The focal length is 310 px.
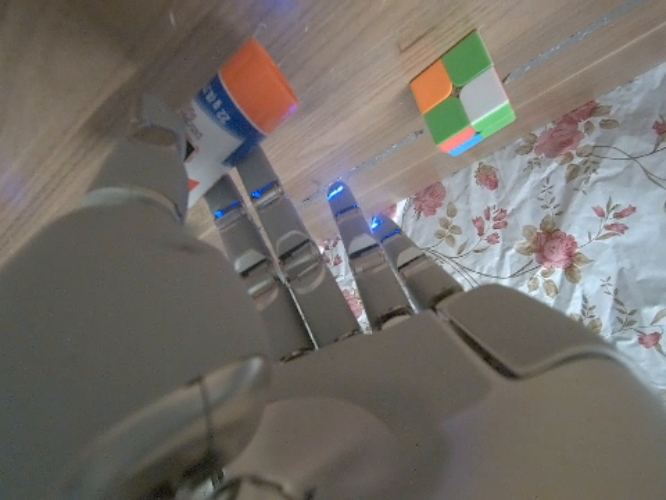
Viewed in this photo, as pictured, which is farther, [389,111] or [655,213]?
[655,213]

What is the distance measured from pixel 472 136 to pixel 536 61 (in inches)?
4.69

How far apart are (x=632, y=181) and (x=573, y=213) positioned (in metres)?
0.074

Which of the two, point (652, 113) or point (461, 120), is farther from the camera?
point (652, 113)

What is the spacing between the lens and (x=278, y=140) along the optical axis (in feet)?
0.751

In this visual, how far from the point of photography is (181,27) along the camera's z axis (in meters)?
0.125

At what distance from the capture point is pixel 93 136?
0.158 m

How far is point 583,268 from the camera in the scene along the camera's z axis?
0.450m

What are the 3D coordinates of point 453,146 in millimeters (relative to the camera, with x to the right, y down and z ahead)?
(89, -70, 230)

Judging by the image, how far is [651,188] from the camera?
1.354 feet

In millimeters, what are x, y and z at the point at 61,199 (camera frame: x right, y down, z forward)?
(-165, -28, 192)

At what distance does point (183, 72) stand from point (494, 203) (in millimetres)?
499

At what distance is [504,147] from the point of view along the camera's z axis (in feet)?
1.681

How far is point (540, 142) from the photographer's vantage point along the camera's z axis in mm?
487

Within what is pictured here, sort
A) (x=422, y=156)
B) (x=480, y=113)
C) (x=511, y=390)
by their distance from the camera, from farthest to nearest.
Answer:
1. (x=422, y=156)
2. (x=480, y=113)
3. (x=511, y=390)

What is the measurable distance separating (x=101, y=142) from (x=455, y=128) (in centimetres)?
20.9

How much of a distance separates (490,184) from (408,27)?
0.409 m

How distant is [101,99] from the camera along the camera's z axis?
141mm

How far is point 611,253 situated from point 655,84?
8.80 inches

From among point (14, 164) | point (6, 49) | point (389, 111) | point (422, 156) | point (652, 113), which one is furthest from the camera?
point (652, 113)

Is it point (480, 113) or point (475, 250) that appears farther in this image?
point (475, 250)

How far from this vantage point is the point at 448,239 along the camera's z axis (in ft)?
1.790

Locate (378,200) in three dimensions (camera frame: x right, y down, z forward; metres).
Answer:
(0.075, -0.074, 0.510)
